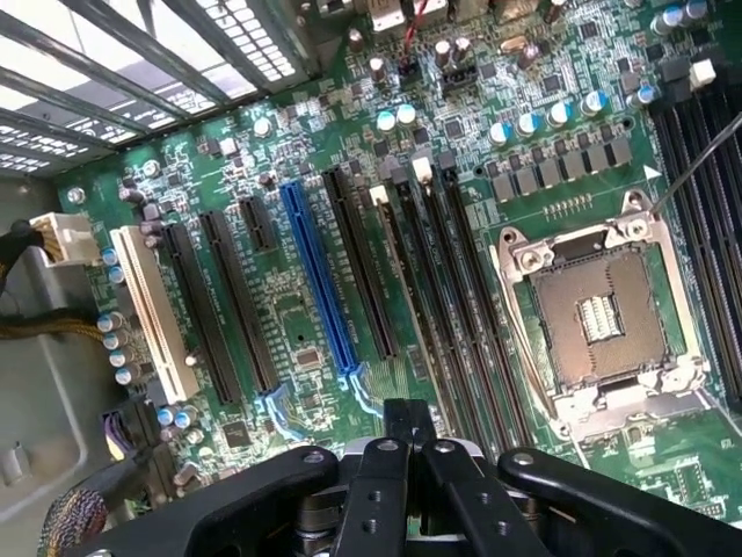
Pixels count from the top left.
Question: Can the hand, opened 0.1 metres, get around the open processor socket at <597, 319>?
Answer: Yep.

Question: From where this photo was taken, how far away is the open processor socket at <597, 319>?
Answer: Roughly 0.206 metres from the viewpoint.

